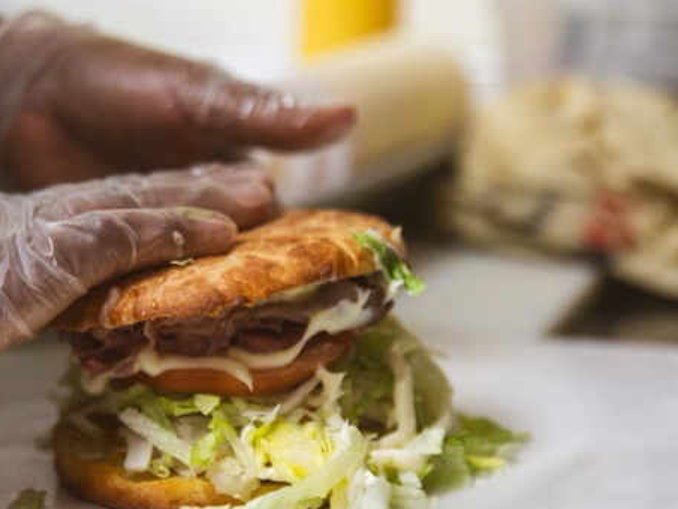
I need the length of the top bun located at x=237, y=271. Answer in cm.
10.7
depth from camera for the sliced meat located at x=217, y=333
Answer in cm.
53.2
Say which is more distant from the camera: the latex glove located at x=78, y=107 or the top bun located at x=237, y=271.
latex glove
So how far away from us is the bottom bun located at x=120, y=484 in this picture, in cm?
54.1
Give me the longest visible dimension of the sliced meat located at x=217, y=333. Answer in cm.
9.5
